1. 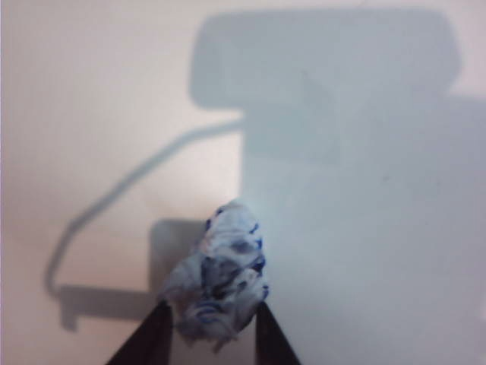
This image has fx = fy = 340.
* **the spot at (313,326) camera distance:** 127 mm.
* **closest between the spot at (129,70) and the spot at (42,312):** The spot at (129,70).
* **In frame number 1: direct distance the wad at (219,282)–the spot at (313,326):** 48 mm.
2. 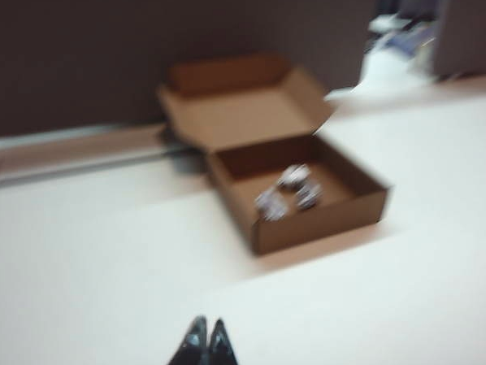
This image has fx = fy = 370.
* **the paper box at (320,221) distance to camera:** 483 mm.
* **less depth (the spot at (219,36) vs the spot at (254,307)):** The spot at (254,307).
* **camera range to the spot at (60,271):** 463 mm.
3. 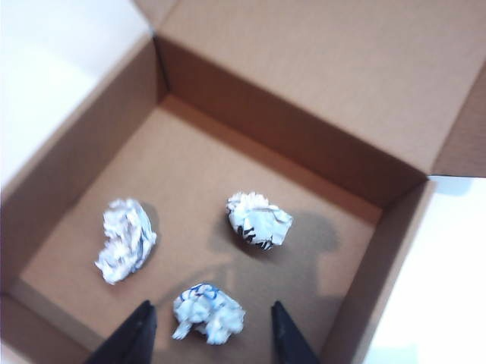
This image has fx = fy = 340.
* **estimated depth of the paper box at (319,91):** 217 mm.
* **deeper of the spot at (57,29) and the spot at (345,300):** The spot at (57,29).
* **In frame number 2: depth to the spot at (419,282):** 448 mm.
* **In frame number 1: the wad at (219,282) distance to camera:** 101 mm.
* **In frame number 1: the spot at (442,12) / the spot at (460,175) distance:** 50 mm.
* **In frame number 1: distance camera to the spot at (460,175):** 110 mm.
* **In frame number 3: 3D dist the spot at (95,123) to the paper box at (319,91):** 145 mm.
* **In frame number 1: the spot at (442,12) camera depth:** 102 mm.
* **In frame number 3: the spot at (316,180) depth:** 260 mm.
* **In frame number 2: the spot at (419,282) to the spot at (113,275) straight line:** 373 mm.
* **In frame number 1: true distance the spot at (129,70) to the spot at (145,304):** 87 mm.
